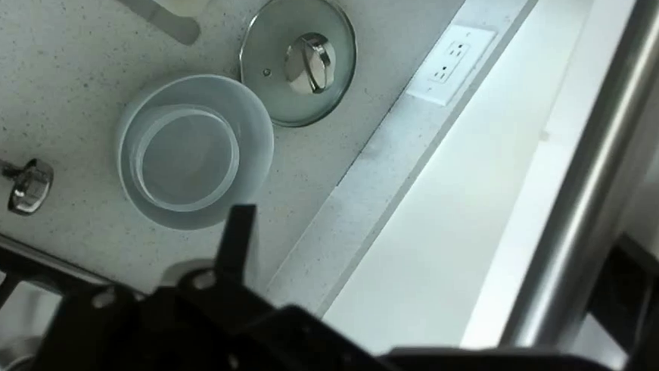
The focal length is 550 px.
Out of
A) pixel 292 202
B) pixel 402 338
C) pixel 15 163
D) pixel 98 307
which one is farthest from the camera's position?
pixel 292 202

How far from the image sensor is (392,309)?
0.69 meters

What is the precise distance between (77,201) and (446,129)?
1.583ft

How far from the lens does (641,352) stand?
9.1cm

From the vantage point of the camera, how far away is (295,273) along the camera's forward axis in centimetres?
79.6

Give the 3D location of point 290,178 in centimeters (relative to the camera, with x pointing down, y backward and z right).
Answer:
(-1.0, -76.7, -5.4)

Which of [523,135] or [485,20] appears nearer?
[523,135]

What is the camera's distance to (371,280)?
0.74m

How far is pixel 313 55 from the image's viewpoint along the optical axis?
0.69m

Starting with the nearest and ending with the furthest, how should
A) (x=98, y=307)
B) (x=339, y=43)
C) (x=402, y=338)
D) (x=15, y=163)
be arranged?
(x=98, y=307) < (x=15, y=163) < (x=402, y=338) < (x=339, y=43)

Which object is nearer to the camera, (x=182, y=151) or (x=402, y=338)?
(x=182, y=151)

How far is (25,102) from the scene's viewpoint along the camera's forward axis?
536 millimetres

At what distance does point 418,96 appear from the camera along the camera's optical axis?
813 millimetres

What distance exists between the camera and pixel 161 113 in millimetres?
561

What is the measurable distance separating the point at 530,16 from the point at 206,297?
0.79m

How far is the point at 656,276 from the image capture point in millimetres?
126

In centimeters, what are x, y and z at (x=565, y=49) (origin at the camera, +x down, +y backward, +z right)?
(-17.5, -72.3, 30.2)

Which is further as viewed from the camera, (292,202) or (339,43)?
(292,202)

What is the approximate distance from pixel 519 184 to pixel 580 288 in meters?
0.55

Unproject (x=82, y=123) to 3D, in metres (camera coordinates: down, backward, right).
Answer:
(-0.066, -0.575, -0.263)

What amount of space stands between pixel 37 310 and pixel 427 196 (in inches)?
19.75

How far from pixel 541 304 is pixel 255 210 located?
0.250ft

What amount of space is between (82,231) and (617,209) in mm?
593
